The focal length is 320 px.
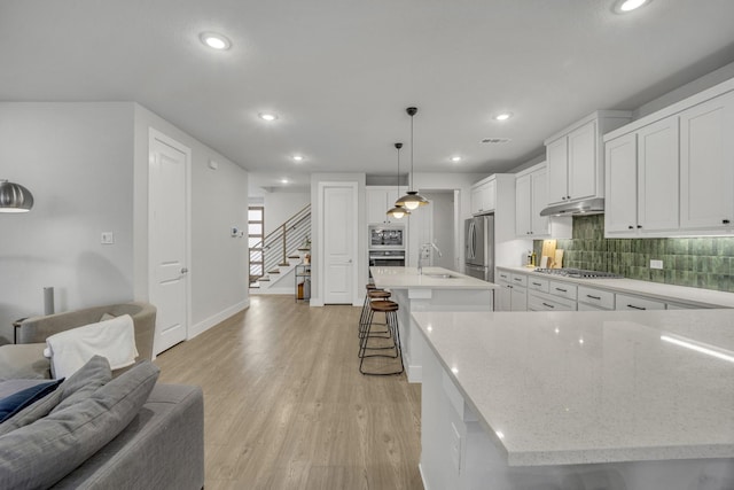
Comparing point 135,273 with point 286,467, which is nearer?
point 286,467

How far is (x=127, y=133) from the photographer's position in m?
3.13

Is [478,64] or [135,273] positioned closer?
[478,64]

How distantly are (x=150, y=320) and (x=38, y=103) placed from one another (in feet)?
8.24

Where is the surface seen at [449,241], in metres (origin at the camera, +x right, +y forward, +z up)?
(1.86, 7.17, 0.08)

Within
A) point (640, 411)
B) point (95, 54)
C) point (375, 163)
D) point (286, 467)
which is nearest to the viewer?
point (640, 411)

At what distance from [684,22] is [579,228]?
2558 mm

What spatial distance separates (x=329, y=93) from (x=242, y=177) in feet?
11.7

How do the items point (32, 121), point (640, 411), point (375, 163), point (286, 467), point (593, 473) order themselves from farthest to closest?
point (375, 163), point (32, 121), point (286, 467), point (593, 473), point (640, 411)

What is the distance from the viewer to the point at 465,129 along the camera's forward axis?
3900 millimetres

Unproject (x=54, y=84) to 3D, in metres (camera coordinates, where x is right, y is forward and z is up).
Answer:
(-2.74, 2.77, 1.41)

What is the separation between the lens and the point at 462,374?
0.83 m

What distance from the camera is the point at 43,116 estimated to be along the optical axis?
10.2ft

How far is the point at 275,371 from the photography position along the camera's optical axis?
3080 millimetres

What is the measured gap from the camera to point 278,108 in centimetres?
329

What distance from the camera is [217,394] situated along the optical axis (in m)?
2.62

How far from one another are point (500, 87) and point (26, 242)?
474 centimetres

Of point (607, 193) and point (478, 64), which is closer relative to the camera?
point (478, 64)

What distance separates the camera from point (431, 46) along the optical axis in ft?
7.39

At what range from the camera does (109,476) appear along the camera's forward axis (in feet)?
2.79

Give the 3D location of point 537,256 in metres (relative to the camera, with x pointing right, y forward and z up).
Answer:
(2.74, 5.08, -0.18)

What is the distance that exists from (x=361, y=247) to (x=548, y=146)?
3.54 meters

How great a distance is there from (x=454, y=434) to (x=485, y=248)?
453cm
